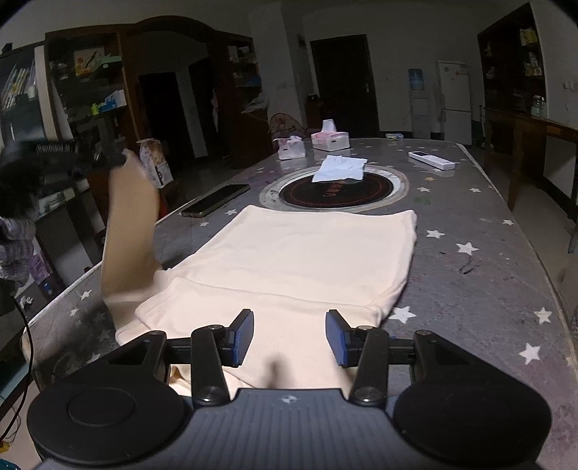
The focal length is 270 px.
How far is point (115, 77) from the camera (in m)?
1.763
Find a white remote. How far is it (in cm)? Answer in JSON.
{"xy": [440, 163], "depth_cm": 54.5}
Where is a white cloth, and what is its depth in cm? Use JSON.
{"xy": [288, 266], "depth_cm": 30.9}
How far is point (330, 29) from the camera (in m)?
3.535
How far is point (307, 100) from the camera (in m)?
4.046
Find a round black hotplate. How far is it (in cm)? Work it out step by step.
Pixel: (302, 193)
Endpoints: (279, 194), (393, 187)
Apparent span = sqrt((393 - 279)^2 + (194 - 187)^2) = 114 px
Actual span: about 23.3 cm
Depth = focal length * actual span / apparent span = 270 * 23.3 / 114 = 55.2 cm
